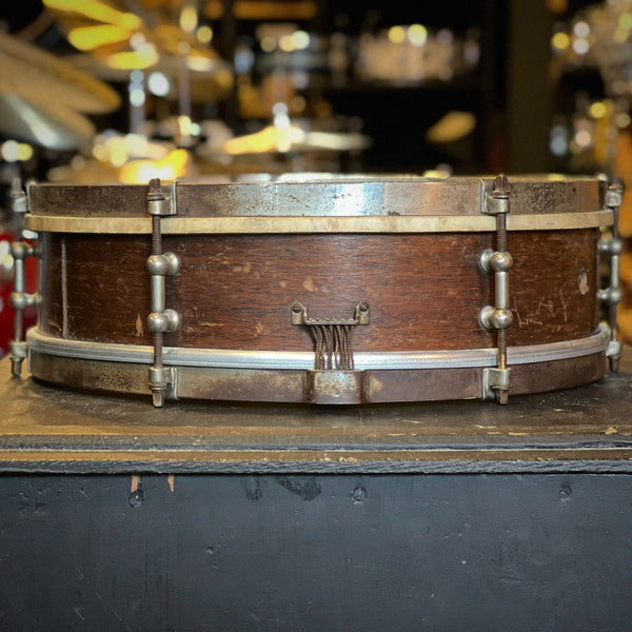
Can you estimate how long the vintage snare drum @ column 320, row 287 is? Report lengths in centimeters.
Answer:
~35.4 cm
What's the physical length of the bottom drum hoop @ column 310, row 381? Report lengths in centimeters.
Answer:
~36.7 cm
What depth does the camera see the bottom drum hoop @ column 310, row 381 at? Report lengths in centimeters.
Answer:
~98.1 cm
